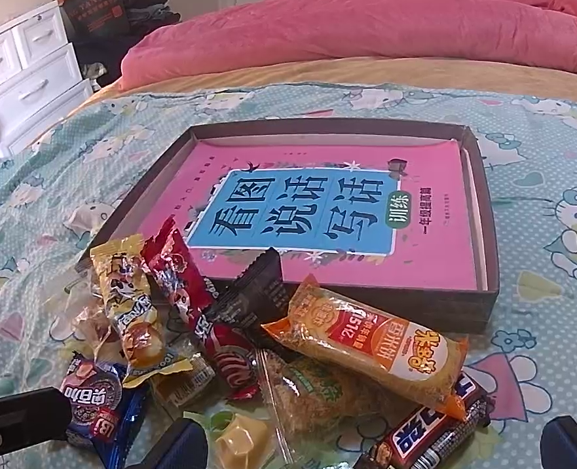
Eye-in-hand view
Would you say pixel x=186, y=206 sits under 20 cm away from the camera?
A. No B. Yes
A
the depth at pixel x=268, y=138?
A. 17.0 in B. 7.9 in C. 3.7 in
A
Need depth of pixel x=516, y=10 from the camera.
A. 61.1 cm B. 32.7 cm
A
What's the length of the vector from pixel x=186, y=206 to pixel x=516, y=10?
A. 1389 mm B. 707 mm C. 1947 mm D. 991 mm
B
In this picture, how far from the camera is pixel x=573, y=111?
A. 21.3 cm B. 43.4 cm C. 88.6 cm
B
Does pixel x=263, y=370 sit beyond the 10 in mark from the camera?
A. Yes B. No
B
